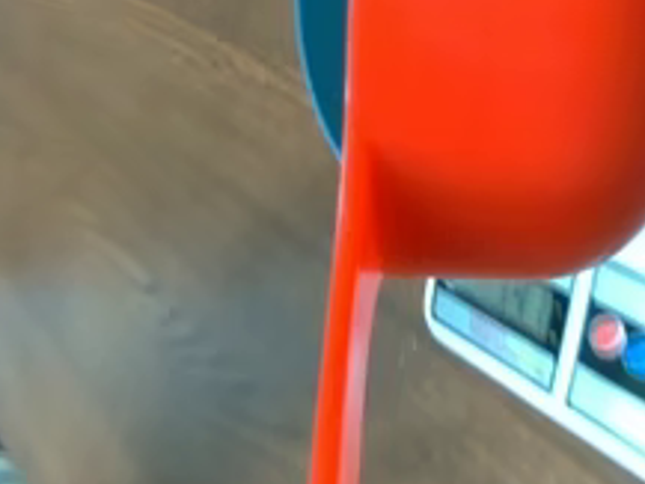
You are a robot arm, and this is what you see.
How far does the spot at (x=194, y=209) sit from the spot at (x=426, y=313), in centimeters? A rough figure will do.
22 cm.
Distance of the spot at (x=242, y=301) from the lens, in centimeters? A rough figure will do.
53 cm.
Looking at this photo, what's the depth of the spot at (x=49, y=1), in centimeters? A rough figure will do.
79 cm.
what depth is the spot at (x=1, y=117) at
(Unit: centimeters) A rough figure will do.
89 cm.
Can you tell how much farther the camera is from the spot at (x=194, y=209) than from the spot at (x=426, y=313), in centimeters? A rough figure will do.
17 cm.
